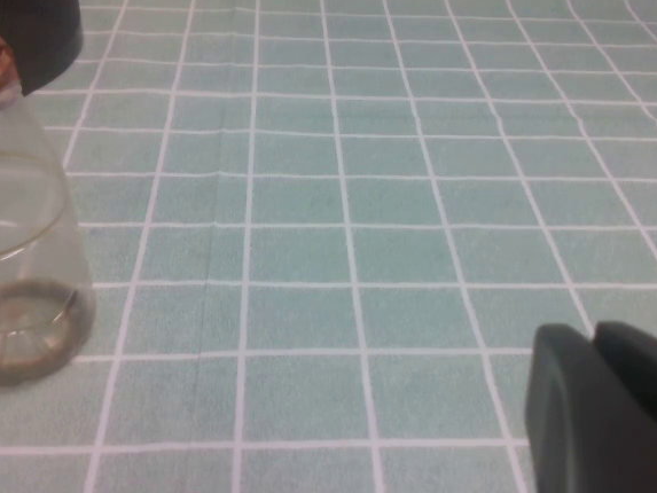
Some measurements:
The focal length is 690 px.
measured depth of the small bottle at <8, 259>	23.9 centimeters
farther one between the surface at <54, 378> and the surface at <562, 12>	the surface at <562, 12>
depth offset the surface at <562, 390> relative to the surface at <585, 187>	-27.8 centimeters
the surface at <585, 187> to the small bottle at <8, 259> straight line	28.6 centimeters
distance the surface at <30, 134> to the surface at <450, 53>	33.1 centimeters
